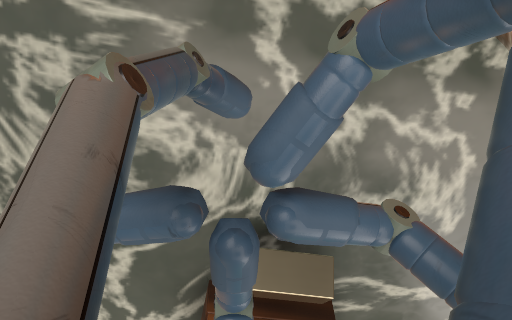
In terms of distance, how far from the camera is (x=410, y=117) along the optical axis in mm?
454

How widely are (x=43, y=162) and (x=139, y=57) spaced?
1.79 inches

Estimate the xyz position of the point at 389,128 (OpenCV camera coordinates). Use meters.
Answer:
(0.136, -0.032, 0.461)

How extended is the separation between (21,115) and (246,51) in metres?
0.23

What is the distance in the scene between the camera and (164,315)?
62.4cm

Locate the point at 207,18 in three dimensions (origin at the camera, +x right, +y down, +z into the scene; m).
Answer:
(-0.042, -0.123, 0.392)

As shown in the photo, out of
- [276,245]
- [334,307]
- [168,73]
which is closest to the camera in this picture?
[168,73]

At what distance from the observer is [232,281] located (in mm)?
134

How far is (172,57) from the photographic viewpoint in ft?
0.39

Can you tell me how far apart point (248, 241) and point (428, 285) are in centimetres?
5.3

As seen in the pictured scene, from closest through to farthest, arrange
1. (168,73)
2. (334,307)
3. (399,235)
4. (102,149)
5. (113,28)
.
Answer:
(102,149)
(168,73)
(399,235)
(113,28)
(334,307)

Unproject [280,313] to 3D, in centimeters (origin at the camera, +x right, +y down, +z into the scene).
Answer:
(3.0, 18.6, 54.9)

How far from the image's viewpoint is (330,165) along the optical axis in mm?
486

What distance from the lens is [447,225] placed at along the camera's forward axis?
54.1cm

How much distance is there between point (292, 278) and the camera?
488 millimetres

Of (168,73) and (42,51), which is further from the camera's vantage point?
(42,51)

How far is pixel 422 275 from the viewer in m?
0.13

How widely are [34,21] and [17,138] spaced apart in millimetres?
128

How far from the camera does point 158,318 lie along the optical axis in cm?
62.7

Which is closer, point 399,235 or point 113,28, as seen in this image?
point 399,235

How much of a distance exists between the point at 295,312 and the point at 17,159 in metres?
0.36

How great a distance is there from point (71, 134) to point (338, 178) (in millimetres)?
444
